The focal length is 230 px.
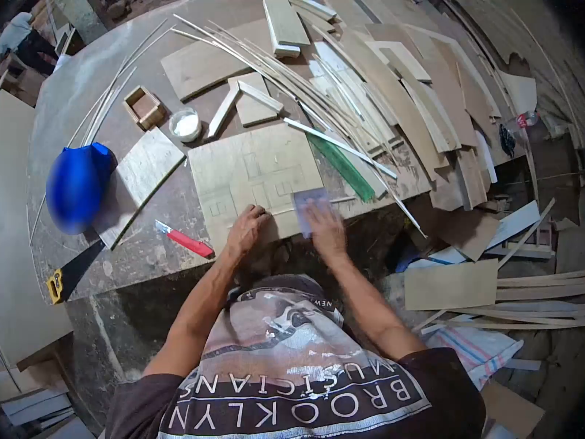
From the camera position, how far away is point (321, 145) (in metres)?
0.623

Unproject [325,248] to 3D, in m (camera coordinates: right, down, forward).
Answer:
(0.079, 0.069, 0.543)

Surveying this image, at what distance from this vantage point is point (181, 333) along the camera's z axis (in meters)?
0.283

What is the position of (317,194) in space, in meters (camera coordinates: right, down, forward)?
(0.069, -0.069, 0.615)

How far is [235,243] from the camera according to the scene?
49.4cm

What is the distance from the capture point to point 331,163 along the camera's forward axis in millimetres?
630

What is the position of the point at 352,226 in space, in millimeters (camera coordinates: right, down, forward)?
(404, 44, 1490)

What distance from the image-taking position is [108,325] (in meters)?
1.206

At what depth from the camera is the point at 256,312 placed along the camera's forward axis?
35.6 cm

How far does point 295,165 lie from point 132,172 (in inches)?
18.90

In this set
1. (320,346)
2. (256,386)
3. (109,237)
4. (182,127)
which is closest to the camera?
(256,386)

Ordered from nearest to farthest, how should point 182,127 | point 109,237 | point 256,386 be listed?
point 256,386 → point 109,237 → point 182,127

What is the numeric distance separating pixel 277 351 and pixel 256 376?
6.6 centimetres

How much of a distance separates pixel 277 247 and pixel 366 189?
0.858 metres

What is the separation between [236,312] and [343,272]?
0.260m

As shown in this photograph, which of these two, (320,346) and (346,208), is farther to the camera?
(346,208)

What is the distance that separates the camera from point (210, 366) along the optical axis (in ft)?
0.657

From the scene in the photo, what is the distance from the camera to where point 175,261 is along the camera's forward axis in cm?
55.0

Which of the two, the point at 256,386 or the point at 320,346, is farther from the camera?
the point at 320,346

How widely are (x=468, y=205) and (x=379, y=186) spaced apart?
477 mm

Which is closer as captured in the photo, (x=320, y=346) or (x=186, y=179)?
(x=320, y=346)

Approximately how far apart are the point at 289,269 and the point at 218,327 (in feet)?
3.211

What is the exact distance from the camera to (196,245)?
21.39 inches
